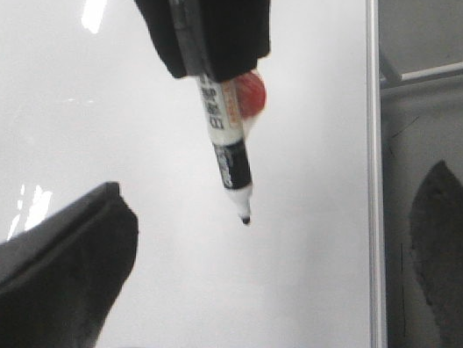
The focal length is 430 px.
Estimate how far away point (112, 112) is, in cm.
35.6
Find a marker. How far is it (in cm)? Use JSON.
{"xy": [220, 99], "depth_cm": 17.1}
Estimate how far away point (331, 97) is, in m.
0.469
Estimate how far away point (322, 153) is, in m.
0.436
